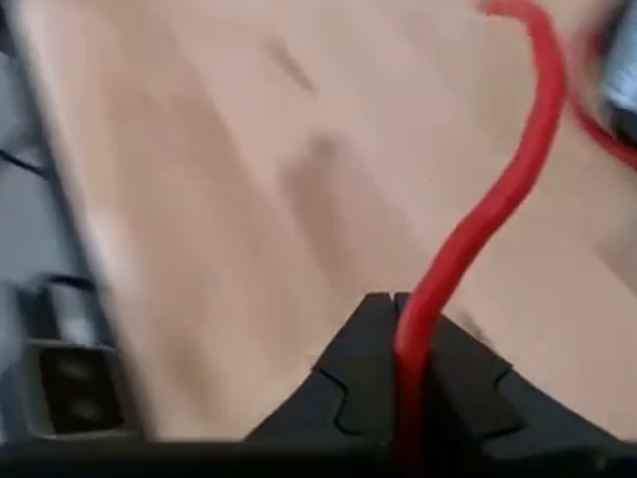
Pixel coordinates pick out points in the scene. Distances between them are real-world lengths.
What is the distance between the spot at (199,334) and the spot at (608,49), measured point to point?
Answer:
189 mm
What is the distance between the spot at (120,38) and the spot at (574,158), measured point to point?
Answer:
263 mm
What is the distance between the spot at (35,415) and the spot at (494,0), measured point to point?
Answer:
230 mm
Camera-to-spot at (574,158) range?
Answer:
189 mm
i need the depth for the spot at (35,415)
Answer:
221 mm
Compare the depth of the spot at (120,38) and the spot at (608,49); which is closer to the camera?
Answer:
The spot at (608,49)
